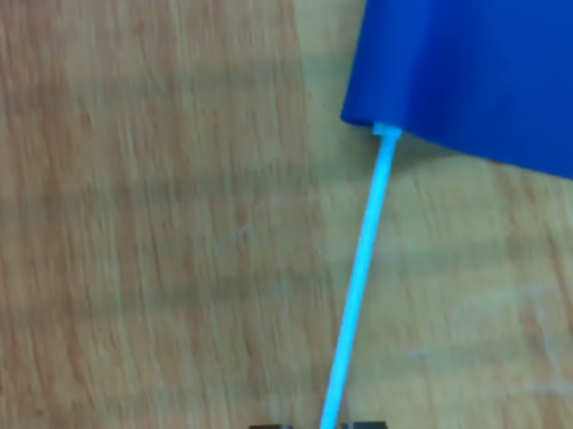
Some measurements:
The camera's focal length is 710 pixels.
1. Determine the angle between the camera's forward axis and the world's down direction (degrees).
1 deg
